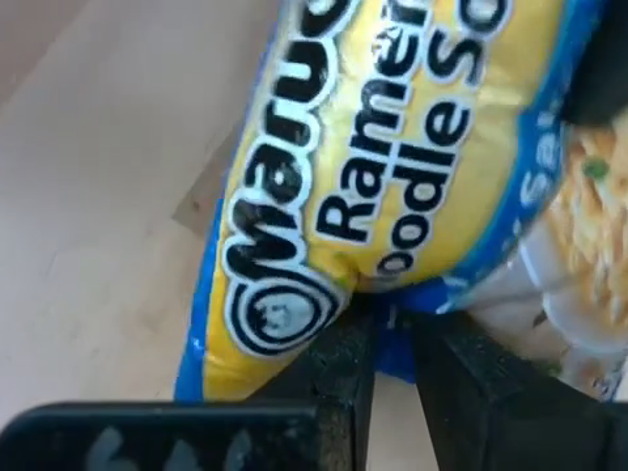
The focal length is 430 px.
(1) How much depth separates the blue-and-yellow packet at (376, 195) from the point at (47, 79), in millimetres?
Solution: about 39 mm
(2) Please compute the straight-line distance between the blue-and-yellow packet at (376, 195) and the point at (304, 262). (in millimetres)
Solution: about 17 mm
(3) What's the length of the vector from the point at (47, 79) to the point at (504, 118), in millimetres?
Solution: about 103 mm
